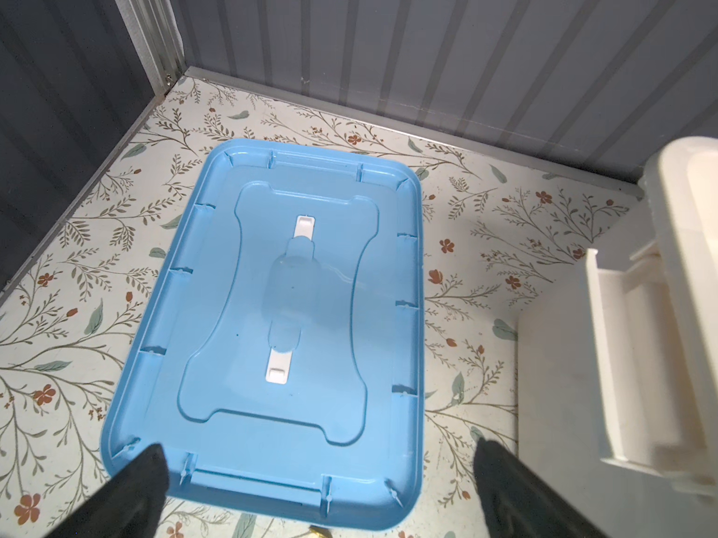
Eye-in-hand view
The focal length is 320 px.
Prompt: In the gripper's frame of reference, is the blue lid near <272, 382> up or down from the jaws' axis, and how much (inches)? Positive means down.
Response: 4.1

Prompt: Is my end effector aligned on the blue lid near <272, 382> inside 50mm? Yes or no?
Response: No.

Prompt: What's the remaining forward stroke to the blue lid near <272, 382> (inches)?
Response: 5.6

